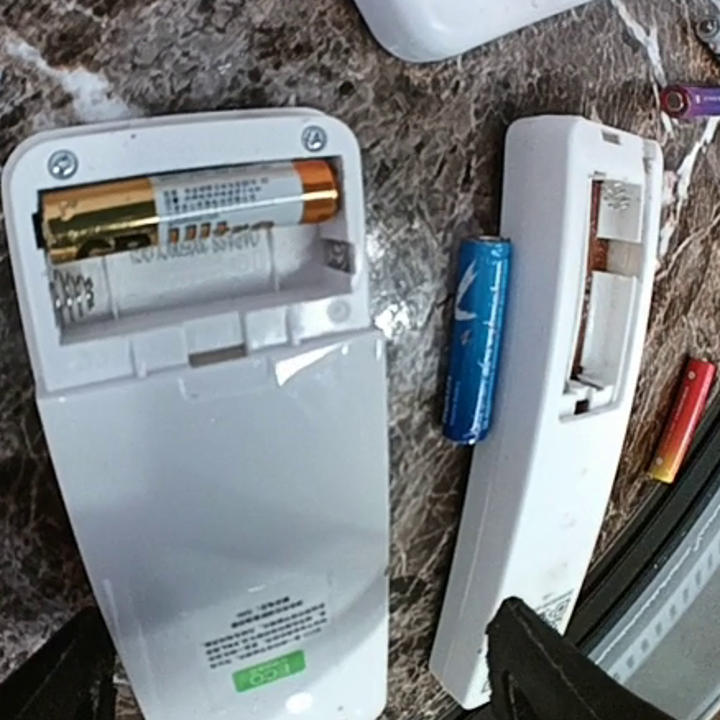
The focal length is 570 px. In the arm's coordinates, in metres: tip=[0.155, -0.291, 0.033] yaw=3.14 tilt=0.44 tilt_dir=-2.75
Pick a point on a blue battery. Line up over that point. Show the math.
Blue battery: at (485, 260)
Spot straight below the gripper: (294, 622)
Error right in the image ≈ 0.045 m
Error up in the image ≈ 0.063 m
Image right, in the arm's axes = (cos(yaw), sin(yaw)) = (cos(3.14), sin(3.14)) = (-1.000, 0.002)
Image up, in the arm's axes = (-sin(yaw), cos(yaw)) = (-0.002, -1.000)
Move = error right × image right + error up × image up = 0.045 × (-1.000, 0.002) + 0.063 × (-0.002, -1.000) = (-0.045, -0.063) m
Goal = tip + move = (0.155, -0.291) + (-0.045, -0.063) = (0.110, -0.354) m
Distance to move = √((-0.045)² + (-0.063)²) = 0.077 m
Lined up before the move (within 0.02 m)? 0.077 ≥ 0.02, so no
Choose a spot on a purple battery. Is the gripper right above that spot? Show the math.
Purple battery: at (683, 101)
Spot straight below the gripper: (294, 622)
Error right in the image ≈ 0.122 m
Error up in the image ≈ 0.106 m
Image right, in the arm's axes = (cos(yaw), sin(yaw)) = (cos(3.14), sin(3.14)) = (-1.000, 0.002)
Image up, in the arm's axes = (-sin(yaw), cos(yaw)) = (-0.002, -1.000)
Move = error right × image right + error up × image up = 0.122 × (-1.000, 0.002) + 0.106 × (-0.002, -1.000) = (-0.122, -0.106) m
Goal = tip + move = (0.155, -0.291) + (-0.122, -0.106) = (0.033, -0.397) m
Distance to move = √((-0.122)² + (-0.106)²) = 0.162 m
Lined up (within 0.02 m)? 0.162 ≥ 0.02, so no
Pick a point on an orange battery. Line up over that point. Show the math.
Orange battery: at (701, 375)
Spot straight below the gripper: (294, 622)
Error right in the image ≈ 0.150 m
Error up in the image ≈ 0.022 m
Image right, in the arm's axes = (cos(yaw), sin(yaw)) = (cos(3.14), sin(3.14)) = (-1.000, 0.002)
Image up, in the arm's axes = (-sin(yaw), cos(yaw)) = (-0.002, -1.000)
Move = error right × image right + error up × image up = 0.150 × (-1.000, 0.002) + 0.022 × (-0.002, -1.000) = (-0.150, -0.022) m
Goal = tip + move = (0.155, -0.291) + (-0.150, -0.022) = (0.005, -0.313) m
Distance to move = √((-0.150)² + (-0.022)²) = 0.152 m
Lined up before the move (within 0.02 m)? 0.152 ≥ 0.02, so no
